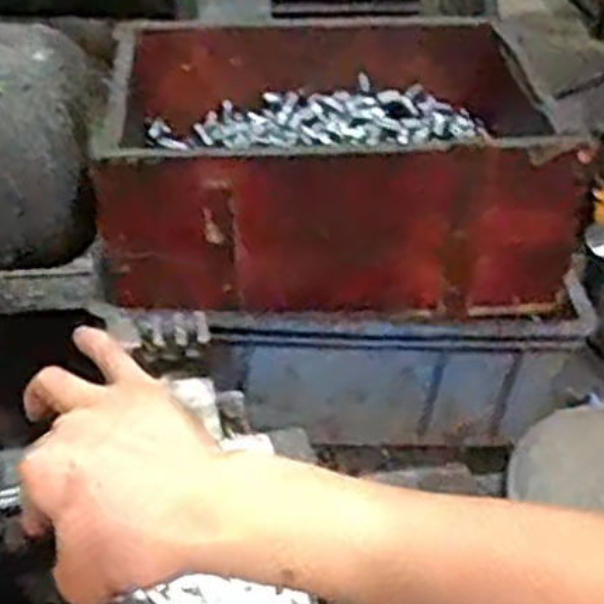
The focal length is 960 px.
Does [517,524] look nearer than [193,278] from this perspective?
Yes

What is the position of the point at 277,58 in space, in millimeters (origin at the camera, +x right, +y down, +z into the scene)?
(-22, -218, 873)

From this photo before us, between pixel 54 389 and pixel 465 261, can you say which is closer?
pixel 54 389

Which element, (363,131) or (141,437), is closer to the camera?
(141,437)

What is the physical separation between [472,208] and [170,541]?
0.410m

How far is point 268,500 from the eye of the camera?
1.186ft

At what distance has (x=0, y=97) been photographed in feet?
2.295

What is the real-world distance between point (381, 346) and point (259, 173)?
18.0 centimetres

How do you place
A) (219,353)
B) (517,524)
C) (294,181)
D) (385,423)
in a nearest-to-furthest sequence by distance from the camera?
(517,524), (294,181), (219,353), (385,423)

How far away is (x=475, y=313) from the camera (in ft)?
2.516

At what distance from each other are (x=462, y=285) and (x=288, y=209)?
155 mm

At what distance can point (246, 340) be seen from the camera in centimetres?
74.7

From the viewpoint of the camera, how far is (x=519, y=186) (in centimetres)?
68.9

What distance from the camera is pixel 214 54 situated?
86.8 centimetres

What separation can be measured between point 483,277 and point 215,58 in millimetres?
320

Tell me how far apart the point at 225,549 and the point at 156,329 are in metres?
0.310

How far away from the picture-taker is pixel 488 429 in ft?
2.778

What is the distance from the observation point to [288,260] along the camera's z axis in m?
0.710

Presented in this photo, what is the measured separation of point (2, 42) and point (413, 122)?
13.43 inches

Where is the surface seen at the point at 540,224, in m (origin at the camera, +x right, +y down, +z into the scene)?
(0.176, -0.057, 0.719)

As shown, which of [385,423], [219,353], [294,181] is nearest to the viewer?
[294,181]

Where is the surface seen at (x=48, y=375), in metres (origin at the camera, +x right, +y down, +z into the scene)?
(-0.116, 0.034, 0.437)

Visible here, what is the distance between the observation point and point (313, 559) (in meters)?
0.353
